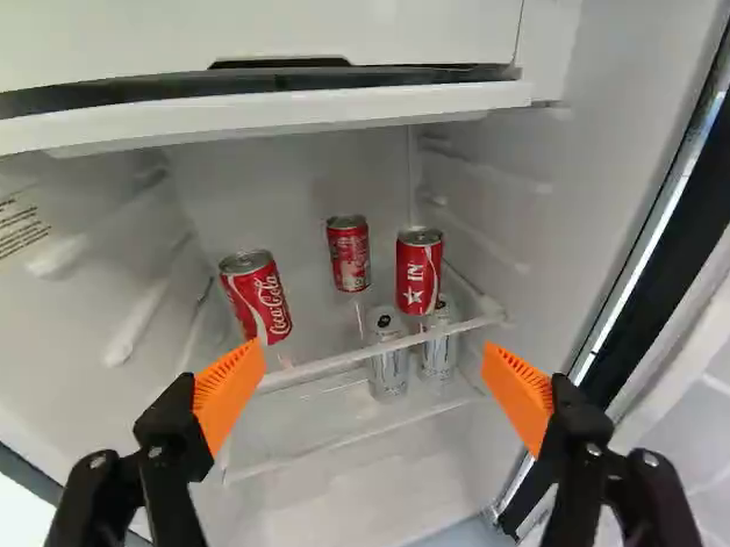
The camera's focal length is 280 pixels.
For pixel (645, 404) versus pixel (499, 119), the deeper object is pixel (499, 119).
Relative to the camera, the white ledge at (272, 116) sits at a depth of 6.7 inches.
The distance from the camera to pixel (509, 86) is 7.6 inches.
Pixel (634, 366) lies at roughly 8.4 inches from the camera.
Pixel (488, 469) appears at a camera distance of 17.7 inches.
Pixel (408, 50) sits 7.2 inches from the camera.
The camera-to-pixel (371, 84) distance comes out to 7.5 inches.
